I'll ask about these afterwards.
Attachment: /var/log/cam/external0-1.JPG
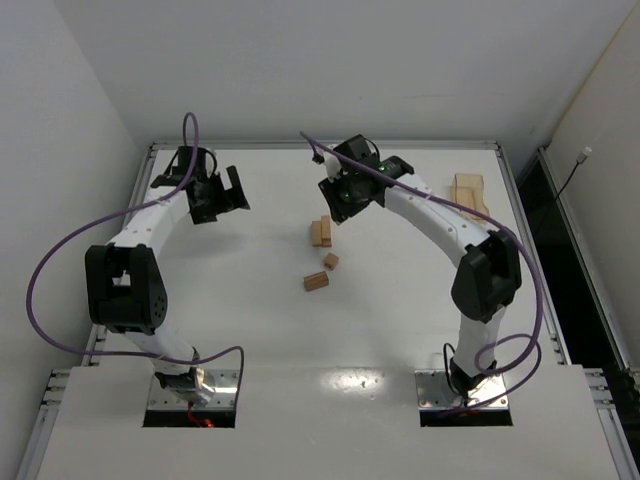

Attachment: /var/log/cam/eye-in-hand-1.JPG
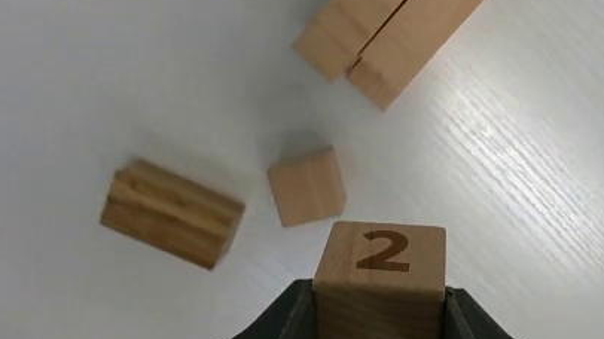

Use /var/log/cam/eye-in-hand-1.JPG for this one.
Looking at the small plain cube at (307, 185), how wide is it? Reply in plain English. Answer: Around 3.4 cm, I'd say.
